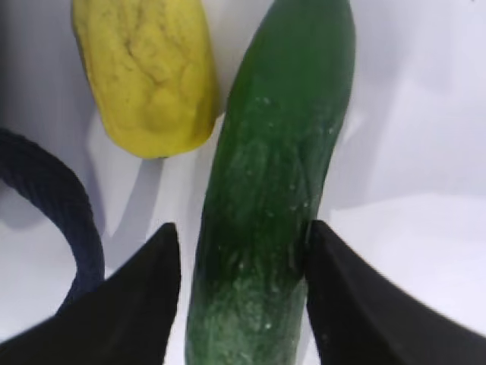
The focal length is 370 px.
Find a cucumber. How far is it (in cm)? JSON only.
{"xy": [281, 151], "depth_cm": 9.9}
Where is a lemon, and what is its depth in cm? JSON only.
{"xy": [143, 72], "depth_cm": 11.3}
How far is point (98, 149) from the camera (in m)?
0.176
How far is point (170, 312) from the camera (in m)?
0.106
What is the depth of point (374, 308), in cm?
7.2
